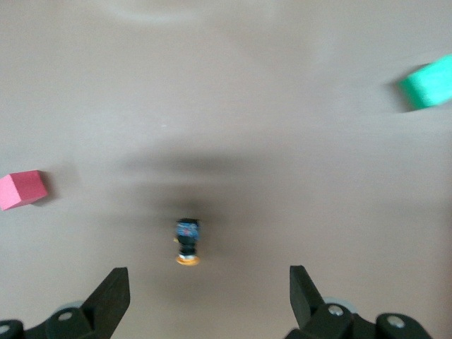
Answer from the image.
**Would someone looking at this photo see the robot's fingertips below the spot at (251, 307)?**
No.

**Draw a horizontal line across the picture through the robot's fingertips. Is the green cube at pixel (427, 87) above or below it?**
The green cube at pixel (427, 87) appears above the robot's fingertips in the picture.

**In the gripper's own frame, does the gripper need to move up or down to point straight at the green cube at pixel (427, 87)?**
It's up in the gripper's frame.

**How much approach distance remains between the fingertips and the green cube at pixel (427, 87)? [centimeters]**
Approximately 19.1 cm.

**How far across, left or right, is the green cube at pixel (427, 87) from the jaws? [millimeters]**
Something like 264 mm to the right.

